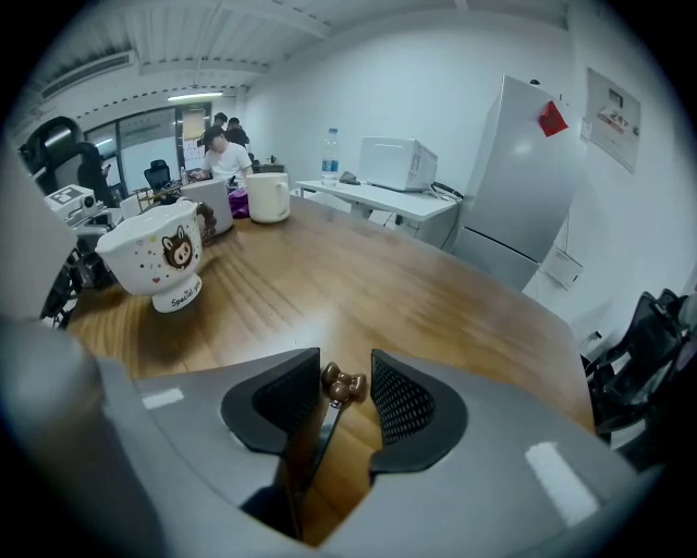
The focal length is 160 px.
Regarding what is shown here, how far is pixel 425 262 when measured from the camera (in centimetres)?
25.4

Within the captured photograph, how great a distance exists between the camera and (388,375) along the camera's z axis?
8.8 cm

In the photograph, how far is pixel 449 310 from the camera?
0.171 meters

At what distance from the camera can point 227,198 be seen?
24.4cm

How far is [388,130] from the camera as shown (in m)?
1.274

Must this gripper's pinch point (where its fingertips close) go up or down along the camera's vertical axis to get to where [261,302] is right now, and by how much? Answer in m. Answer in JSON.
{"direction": "up", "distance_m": 0.026}

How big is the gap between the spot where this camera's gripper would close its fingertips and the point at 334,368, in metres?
0.011

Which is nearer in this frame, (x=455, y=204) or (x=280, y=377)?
(x=280, y=377)

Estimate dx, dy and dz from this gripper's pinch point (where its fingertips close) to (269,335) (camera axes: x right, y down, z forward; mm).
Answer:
(-58, -3, 18)

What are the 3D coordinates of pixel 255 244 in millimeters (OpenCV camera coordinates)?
(-146, -49, 239)

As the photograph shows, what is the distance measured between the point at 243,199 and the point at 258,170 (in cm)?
299.0

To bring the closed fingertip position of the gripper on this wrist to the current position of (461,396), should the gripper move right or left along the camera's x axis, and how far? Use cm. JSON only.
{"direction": "right", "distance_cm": 5.4}

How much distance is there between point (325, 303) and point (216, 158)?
201.5 cm

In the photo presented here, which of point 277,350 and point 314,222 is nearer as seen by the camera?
point 277,350

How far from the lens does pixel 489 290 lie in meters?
0.214

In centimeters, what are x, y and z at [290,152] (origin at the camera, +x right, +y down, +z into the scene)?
(-95.6, -205.4, 228.9)

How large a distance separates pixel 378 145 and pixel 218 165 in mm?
1598

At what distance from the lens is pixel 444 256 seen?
0.283 meters

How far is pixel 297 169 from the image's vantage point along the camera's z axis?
234.1 centimetres

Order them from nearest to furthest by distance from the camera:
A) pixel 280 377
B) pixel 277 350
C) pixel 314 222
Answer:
pixel 280 377, pixel 277 350, pixel 314 222

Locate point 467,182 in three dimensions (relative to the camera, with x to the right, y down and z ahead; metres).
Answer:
(0.977, -0.755, 1.061)

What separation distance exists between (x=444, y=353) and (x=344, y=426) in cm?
10.3

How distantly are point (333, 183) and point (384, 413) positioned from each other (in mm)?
690

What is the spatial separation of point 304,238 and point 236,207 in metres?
0.204

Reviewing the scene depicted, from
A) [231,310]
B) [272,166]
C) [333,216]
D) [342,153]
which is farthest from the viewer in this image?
[272,166]

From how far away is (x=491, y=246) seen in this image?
2.261ft

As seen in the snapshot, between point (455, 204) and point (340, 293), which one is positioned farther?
point (455, 204)
